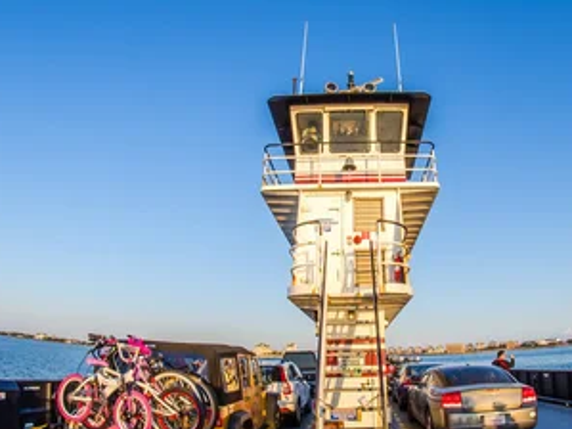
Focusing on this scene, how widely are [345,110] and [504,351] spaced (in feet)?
35.1

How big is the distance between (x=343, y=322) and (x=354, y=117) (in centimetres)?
510

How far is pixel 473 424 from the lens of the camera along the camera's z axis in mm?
8599

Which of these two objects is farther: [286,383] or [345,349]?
[286,383]

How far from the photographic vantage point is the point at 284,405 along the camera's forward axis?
13.4m

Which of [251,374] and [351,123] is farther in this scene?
[351,123]

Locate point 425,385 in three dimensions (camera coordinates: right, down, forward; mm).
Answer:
(2673, 3256, 10584)

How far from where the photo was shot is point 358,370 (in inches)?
352

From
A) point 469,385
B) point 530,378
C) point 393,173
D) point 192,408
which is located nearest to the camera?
point 192,408

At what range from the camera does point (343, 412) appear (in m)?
8.43

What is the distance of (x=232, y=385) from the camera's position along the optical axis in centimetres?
761

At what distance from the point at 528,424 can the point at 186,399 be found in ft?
18.2

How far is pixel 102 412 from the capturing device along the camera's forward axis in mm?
6812

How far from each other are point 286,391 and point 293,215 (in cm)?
410

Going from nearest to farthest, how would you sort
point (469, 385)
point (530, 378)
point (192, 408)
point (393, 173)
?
point (192, 408)
point (469, 385)
point (393, 173)
point (530, 378)

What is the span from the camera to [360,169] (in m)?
12.4

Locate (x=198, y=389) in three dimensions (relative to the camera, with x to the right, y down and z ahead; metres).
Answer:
(-0.96, 1.97, 6.61)

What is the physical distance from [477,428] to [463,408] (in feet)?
1.15

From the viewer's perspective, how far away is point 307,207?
1146 cm

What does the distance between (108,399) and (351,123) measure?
26.8 feet

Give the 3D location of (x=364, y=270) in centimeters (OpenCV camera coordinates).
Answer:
(148, 105, 1049)

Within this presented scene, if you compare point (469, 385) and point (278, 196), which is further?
point (278, 196)

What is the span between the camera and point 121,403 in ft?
21.5
